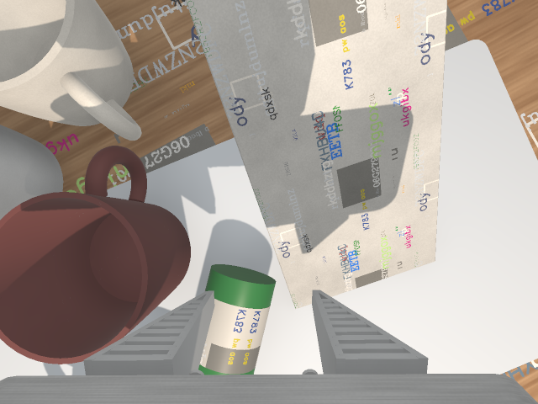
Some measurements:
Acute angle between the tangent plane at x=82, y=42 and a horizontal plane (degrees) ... 89
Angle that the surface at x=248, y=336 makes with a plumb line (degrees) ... 56
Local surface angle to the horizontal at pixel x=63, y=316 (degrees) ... 89
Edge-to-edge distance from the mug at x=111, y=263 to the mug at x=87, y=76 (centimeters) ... 0.6
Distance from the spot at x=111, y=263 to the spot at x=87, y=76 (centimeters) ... 12.2
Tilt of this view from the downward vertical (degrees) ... 2
